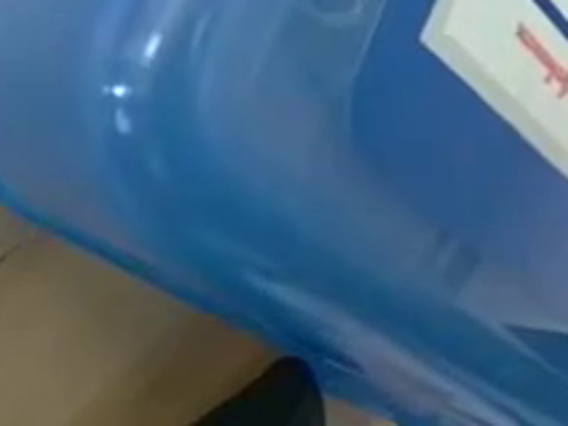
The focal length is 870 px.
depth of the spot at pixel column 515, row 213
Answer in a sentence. Seen from the camera, the spot at pixel column 515, row 213 lies at a depth of 7.4 cm.
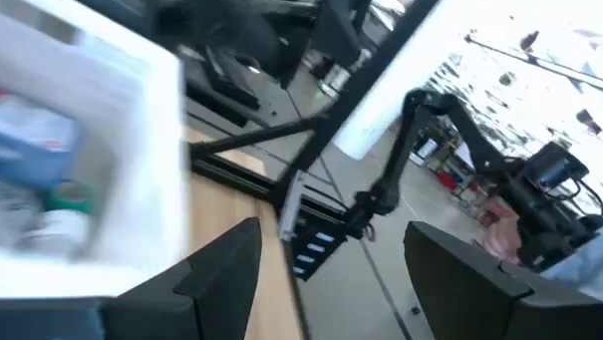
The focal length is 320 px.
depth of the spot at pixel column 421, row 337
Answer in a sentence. Seen from the camera, the spot at pixel column 421, row 337 lies at a depth of 221.4 cm.
